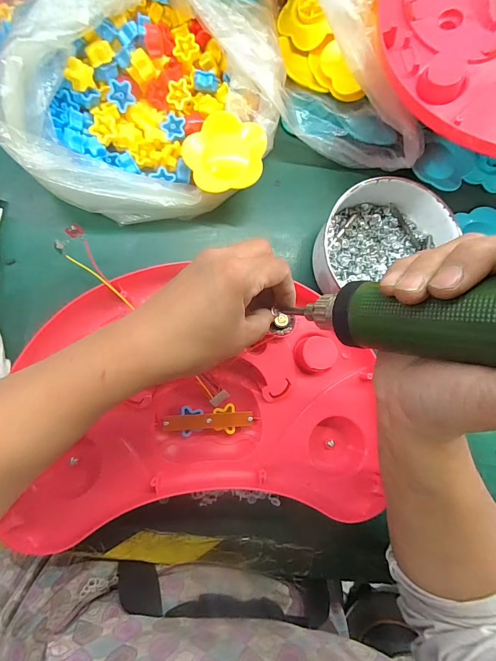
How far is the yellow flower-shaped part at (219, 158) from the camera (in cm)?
32.3
